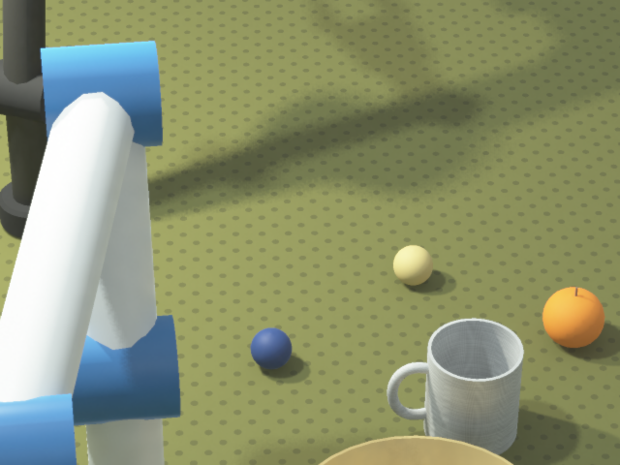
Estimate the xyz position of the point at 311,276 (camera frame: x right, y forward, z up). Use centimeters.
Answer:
(0.1, 234.5, -4.4)

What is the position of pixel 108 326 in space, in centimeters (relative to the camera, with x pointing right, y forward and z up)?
(-16.5, 190.3, -7.7)

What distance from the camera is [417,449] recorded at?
2.096 meters

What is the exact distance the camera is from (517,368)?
209.4 cm

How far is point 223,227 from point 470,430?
0.420m

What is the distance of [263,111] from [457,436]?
0.581 m

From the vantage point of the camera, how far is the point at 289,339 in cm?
222.3

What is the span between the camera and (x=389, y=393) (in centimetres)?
212.6

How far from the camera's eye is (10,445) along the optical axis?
5.302 feet

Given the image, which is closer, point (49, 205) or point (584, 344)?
point (49, 205)

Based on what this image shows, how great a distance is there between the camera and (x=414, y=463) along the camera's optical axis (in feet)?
6.881

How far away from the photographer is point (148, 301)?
191.6 centimetres

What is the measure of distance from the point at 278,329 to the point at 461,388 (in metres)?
0.221

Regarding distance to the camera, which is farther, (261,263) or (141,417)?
(261,263)

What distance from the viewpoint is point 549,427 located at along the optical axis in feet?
7.126

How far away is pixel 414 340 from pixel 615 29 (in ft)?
2.003
